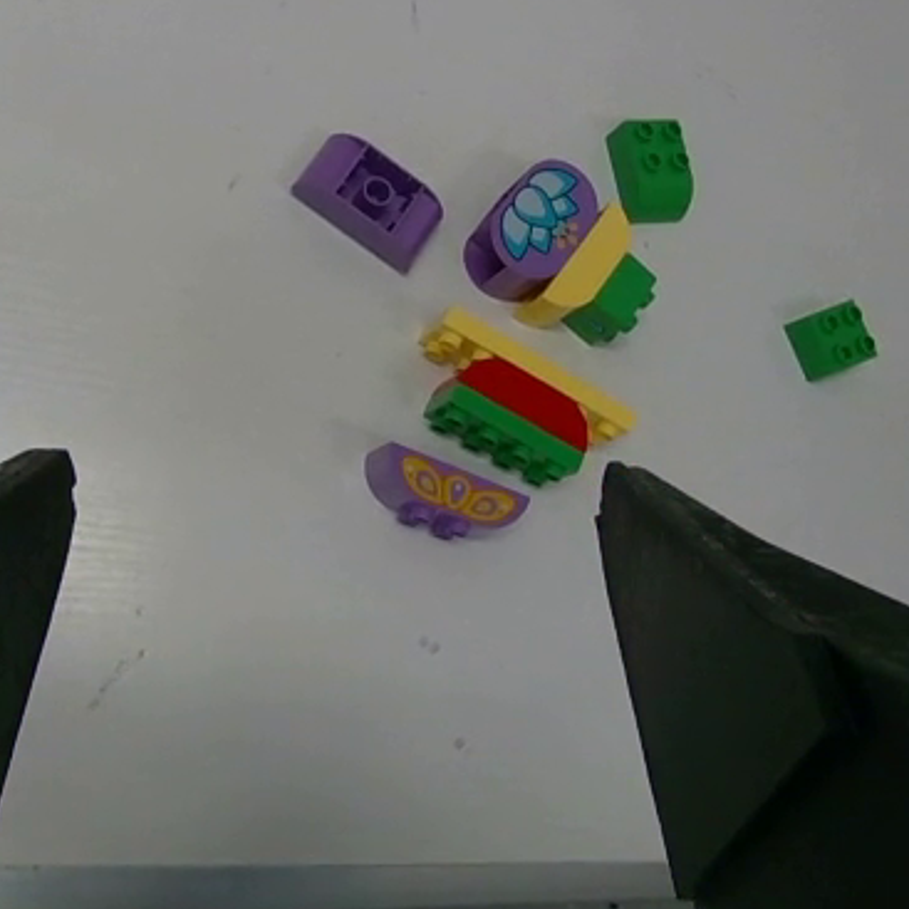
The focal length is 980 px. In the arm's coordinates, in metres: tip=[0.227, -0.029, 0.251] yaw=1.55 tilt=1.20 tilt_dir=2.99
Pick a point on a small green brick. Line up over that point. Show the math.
Small green brick: pixel (833, 343)
Going straight down, the gripper lands at: (157, 587)
Offset right in the picture ≈ 0.318 m
Offset up in the picture ≈ 0.128 m
Picture right, in the arm's axes = (cos(yaw), sin(yaw)) = (cos(1.55), sin(1.55)) = (0.021, 1.000)
Picture up, in the arm's axes = (-sin(yaw), cos(yaw)) = (-1.000, 0.021)
Move = offset right × picture right + offset up × picture up = 0.318 × (0.021, 1.000) + 0.128 × (-1.000, 0.021) = (-0.121, 0.321) m
Goal = tip + move = (0.227, -0.029) + (-0.121, 0.321) = (0.106, 0.292) m
Length of the move = √((-0.121)² + 0.321²) = 0.343 m
Lined up already (within 0.02 m)? 0.343 ≥ 0.02, so no
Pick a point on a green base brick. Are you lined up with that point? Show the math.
Green base brick: pixel (459, 412)
Going straight down, the gripper lands at: (157, 587)
Offset right in the picture ≈ 0.114 m
Offset up in the picture ≈ 0.072 m
Picture right, in the arm's axes = (cos(yaw), sin(yaw)) = (cos(1.55), sin(1.55)) = (0.021, 1.000)
Picture up, in the arm's axes = (-sin(yaw), cos(yaw)) = (-1.000, 0.021)
Move = offset right × picture right + offset up × picture up = 0.114 × (0.021, 1.000) + 0.072 × (-1.000, 0.021) = (-0.070, 0.116) m
Goal = tip + move = (0.227, -0.029) + (-0.070, 0.116) = (0.157, 0.087) m
Length of the move = √((-0.070)² + 0.116²) = 0.135 m
Lined up (within 0.02 m)? 0.135 ≥ 0.02, so no
